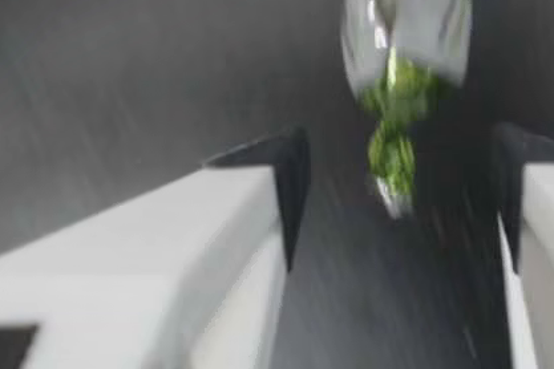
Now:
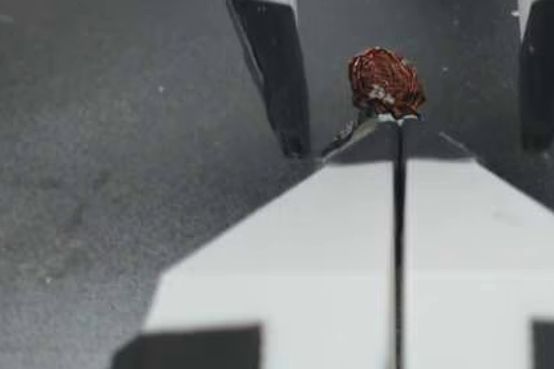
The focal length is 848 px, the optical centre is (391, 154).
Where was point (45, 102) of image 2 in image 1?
[72, 28]
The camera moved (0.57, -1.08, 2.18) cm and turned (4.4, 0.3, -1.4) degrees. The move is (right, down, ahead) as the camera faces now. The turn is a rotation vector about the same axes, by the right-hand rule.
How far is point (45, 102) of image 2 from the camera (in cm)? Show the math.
In image 1: (72, 28)
Lens distortion: small
Corrected for the turn = (72, 28) rotated by (-4.4, -0.3, 1.4) degrees = (72, 86)
Disparity in x = 72 − 45 = 27 px
Pixels from centre = 72 − 391 = -319 px
Depth = (focal length × move right − pixels from centre × move ahead) ÷ disparity = (848 × 0.57 − (-319) × 2.18) ÷ 27 = (483.36 − (-695.42)) ÷ 27 = 1178.78 ÷ 27 = 43.7 cm
